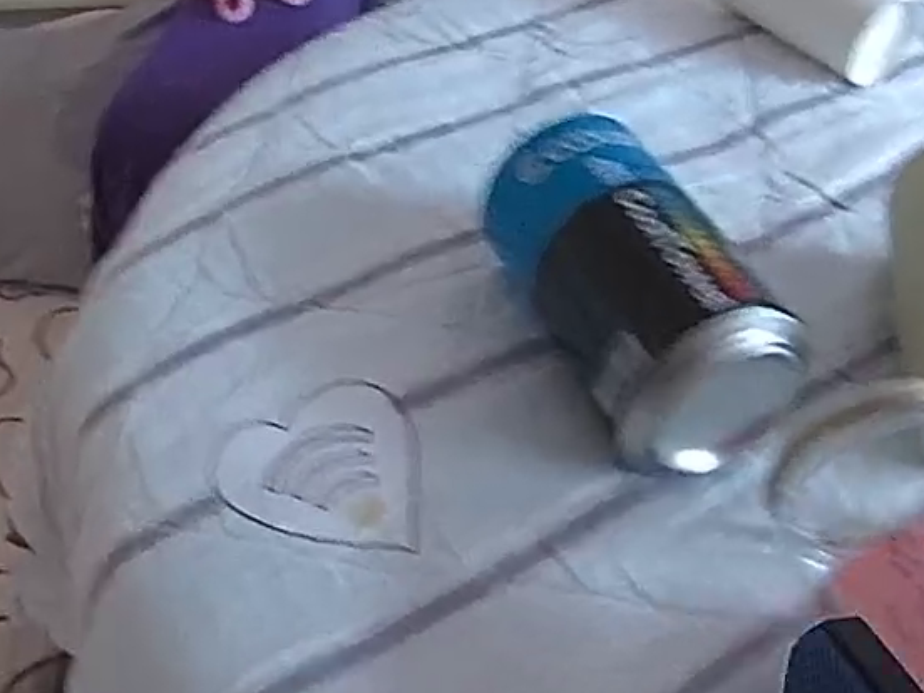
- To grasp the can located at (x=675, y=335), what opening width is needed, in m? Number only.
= 0.057
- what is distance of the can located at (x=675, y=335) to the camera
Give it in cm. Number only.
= 26.6
